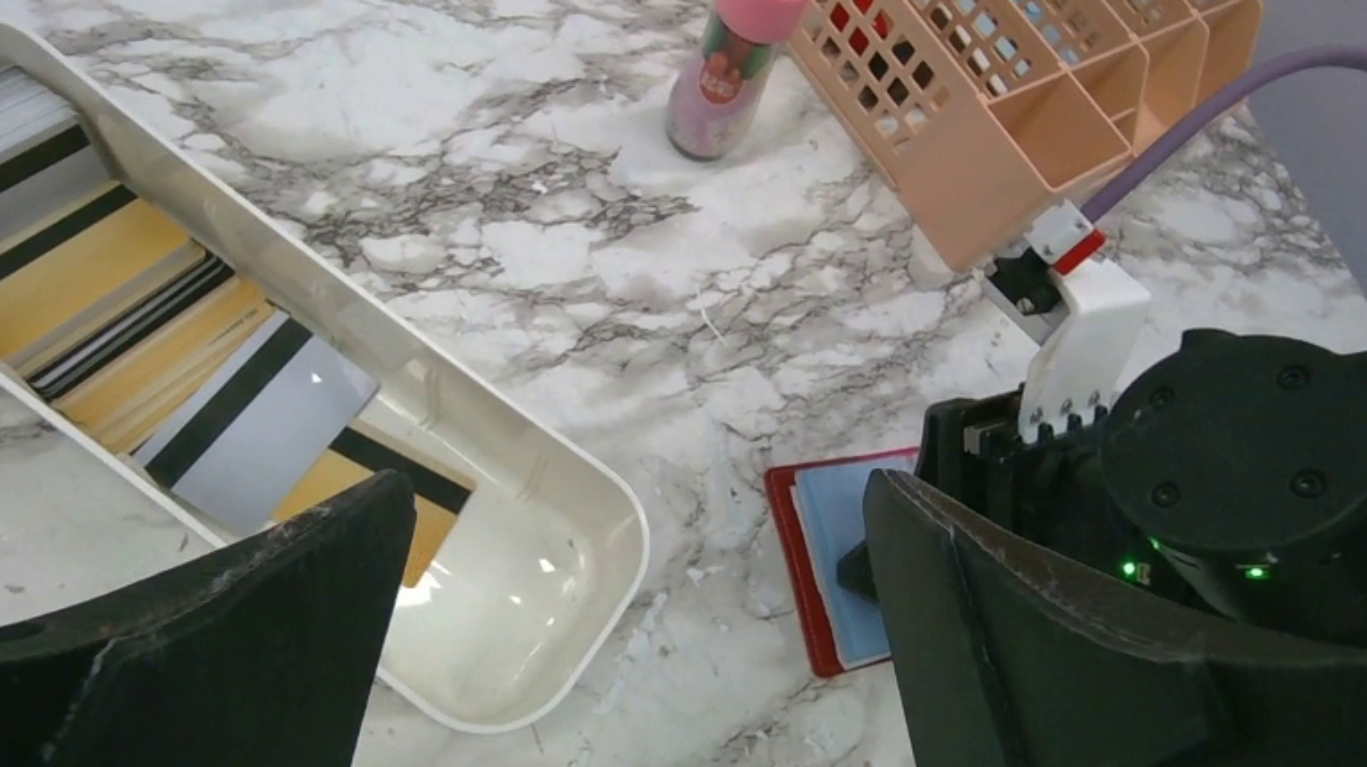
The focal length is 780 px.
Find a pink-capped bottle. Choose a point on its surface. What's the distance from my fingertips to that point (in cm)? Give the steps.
Where the fingertips would meet: pixel (642, 488), depth ≈ 14.9 cm
Pink-capped bottle: pixel (736, 59), depth ≈ 39.4 cm
Forward = object depth - fingertip depth = 39.4 - 14.9 = 24.5 cm
Right of the fingertips ≈ 3.6 cm
Down from the fingertips ≈ -18.7 cm
Distance = √(forward² + right² + down²) = √(24.5² + 3.6² + (-18.7)²) = 31.0 cm
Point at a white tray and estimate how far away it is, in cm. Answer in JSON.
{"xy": [505, 444], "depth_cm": 33.0}
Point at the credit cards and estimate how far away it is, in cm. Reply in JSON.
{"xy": [74, 283], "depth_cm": 31.4}
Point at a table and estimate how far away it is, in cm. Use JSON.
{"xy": [505, 185], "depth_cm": 41.7}
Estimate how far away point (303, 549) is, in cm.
10.3
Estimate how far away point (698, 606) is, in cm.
36.1
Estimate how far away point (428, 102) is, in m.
0.423
